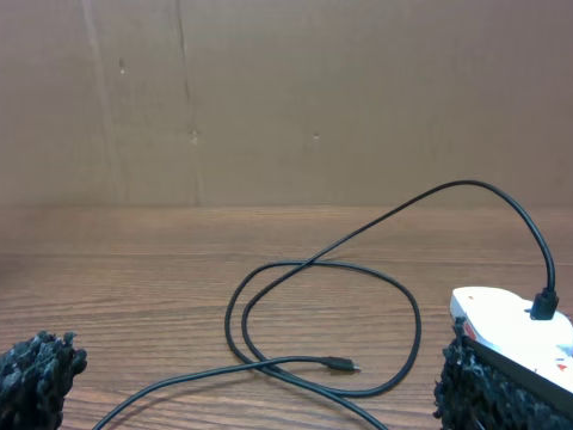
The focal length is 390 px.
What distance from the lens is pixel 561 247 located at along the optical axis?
50.0 centimetres

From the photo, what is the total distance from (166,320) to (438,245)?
34.8 cm

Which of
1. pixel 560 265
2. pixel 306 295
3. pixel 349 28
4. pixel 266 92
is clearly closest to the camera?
pixel 306 295

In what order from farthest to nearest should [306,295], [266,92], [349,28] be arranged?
[266,92] → [349,28] → [306,295]

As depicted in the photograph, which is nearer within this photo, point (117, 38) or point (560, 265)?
point (560, 265)

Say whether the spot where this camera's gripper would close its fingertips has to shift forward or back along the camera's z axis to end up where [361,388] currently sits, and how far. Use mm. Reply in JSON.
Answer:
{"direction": "forward", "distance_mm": 217}

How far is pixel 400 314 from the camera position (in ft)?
1.285

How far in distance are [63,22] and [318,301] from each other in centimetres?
53.8

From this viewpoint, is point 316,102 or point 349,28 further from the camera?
point 316,102

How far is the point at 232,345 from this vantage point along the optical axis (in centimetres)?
35.2

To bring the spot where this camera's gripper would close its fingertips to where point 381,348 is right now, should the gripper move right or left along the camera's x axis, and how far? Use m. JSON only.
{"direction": "right", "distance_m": 0.091}

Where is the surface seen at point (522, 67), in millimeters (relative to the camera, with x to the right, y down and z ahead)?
(318, -199, 541)

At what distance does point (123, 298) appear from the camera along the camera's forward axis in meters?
0.420

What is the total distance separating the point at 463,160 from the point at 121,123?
0.533 metres

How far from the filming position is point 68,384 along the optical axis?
91mm

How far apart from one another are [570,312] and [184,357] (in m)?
0.370

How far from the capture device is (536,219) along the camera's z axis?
57.3 centimetres

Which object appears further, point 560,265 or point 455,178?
point 455,178

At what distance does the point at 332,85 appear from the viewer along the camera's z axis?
563 mm

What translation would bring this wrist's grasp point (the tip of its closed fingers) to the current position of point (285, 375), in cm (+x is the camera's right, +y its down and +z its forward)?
(0.6, 9.7, 22.4)

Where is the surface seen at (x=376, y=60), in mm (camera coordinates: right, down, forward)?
(125, -216, 547)

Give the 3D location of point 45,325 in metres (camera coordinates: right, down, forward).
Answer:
(-0.247, 0.113, 0.380)

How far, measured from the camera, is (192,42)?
1.802 feet

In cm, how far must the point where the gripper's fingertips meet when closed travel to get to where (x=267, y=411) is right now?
22.9

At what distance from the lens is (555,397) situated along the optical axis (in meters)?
0.067

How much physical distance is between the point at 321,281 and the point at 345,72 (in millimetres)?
302

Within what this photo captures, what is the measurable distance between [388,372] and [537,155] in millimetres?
441
